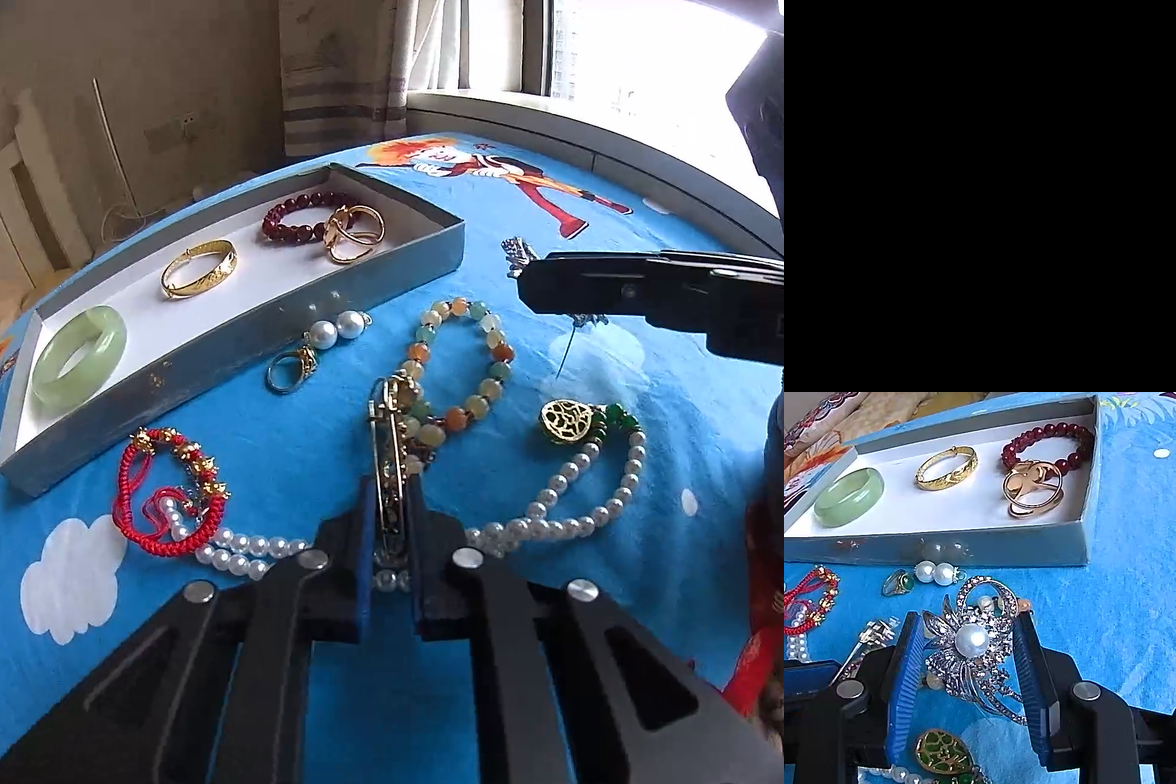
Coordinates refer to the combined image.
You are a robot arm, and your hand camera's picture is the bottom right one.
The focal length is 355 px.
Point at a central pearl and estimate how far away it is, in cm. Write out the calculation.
Pixel: (971, 638)
Opposite edges: (959, 628), (984, 653)
Size in pixels = sqrt((984 - 959)^2 + (653 - 628)^2) = 35 px
Real size: about 1.1 cm
Distance from the camera = focal length * real size / size in pixels = 355 * 1.1 / 35 = 11.2 cm
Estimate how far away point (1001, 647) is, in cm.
11.6
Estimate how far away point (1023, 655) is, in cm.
9.9
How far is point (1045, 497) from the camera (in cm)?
24.3
